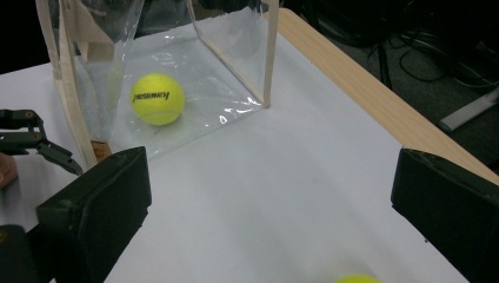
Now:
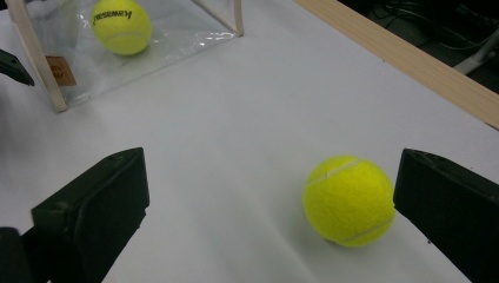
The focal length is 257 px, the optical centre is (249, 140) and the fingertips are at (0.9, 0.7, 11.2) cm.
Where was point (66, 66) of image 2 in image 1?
[108, 149]
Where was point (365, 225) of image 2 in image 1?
out of view
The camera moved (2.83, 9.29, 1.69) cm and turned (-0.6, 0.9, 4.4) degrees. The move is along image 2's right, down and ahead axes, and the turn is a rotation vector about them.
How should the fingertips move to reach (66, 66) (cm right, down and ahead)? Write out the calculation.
Same point in image 1: (108, 149)
Lens distortion: small
With the camera's turn undone = (108, 149) rotated by (0.6, -0.9, -4.4) degrees = (104, 157)
Parallax in y = 157 - 66 = 91 px
Pixels from centre = 157 - 140 = 17 px
Depth = (focal length * move down - pixels from centre * move ahead) / parallax = (257 * 9.29 - 17 * 1.69) / 91 = (2387.53 - 28.73) / 91 = 2358.8 / 91 = 25.9 cm
Right of the camera: about -18.6 cm
Down from the camera: about -7.6 cm
Offset = (right, down, depth) - fingertips = (-18.6, -7.6, 25.9) - (0.9, 0.7, 11.2) = (-19.5, -8.3, 14.7) cm
Would the fingertips close on that exact spot? no
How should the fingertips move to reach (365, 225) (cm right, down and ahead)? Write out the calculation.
Same point in image 1: out of view, so can't triangulate
Depth by eye: about 16.4 cm
Right of the camera = (x - centre x) * depth / focal length = (365 - 249) * 16.4 / 257 = 7.4 cm
Down from the camera = (y - centre y) * depth / focal length = (225 - 140) * 16.4 / 257 = 5.4 cm
Offset = (right, down, depth) - fingertips = (7.4, 5.4, 16.4) - (0.9, 0.7, 11.2) = (6.5, 4.7, 5.2) cm
Would the fingertips close on that exact spot? no
